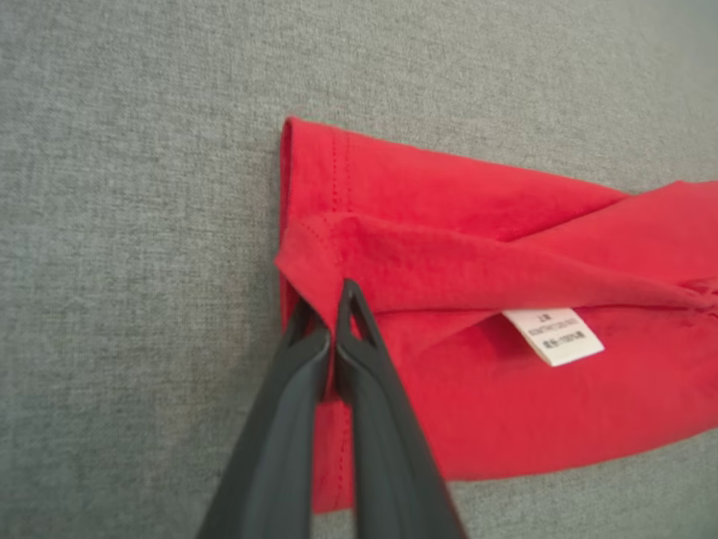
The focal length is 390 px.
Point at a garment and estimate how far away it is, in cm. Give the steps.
Location: (573, 230)
Opposite edges: (529, 473), (561, 177)
Apparent size = √((561 - 529)² + (473 - 177)²) = 298 px
True size ≈ 12.3 cm
Distance from the camera = focal length · true size / apparent size = 390 · 12.3 / 298 = 16.1 cm
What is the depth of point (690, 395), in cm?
17.9
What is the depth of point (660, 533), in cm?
16.7
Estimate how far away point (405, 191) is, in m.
0.138
